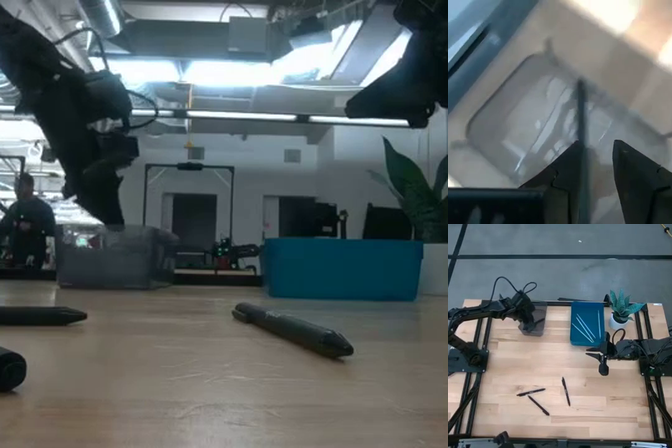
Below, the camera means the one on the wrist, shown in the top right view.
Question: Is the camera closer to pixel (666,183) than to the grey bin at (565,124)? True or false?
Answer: True.

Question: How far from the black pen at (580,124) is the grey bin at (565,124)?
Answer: Roughly 1.4 cm.

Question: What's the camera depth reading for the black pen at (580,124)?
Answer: Roughly 19.0 cm.

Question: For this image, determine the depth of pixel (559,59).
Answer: Roughly 20.8 cm.

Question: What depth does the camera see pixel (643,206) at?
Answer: Roughly 6.3 cm.

